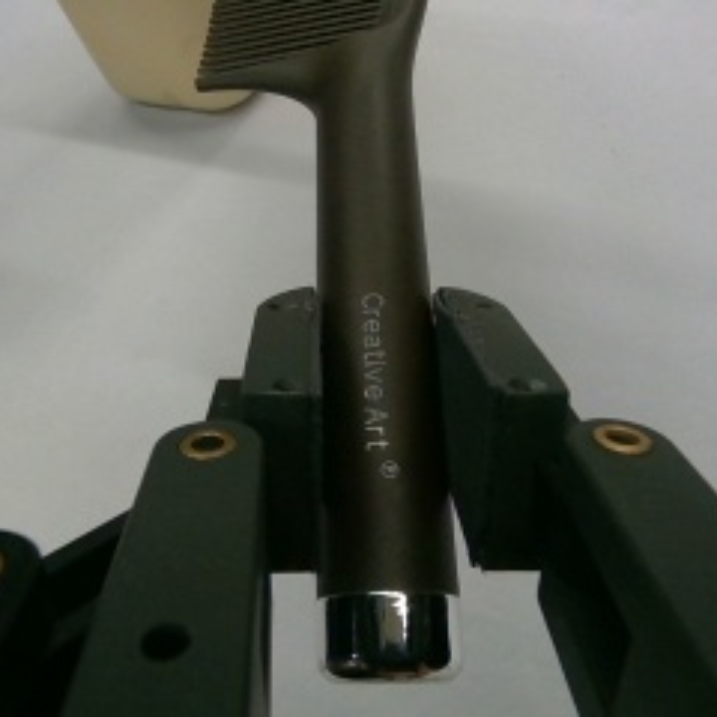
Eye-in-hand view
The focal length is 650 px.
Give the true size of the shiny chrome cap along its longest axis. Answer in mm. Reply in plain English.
End to end, the shiny chrome cap spans about 16 mm.
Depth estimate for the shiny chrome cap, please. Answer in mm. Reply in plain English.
The distance between the camera and the shiny chrome cap comes out to 75 mm.
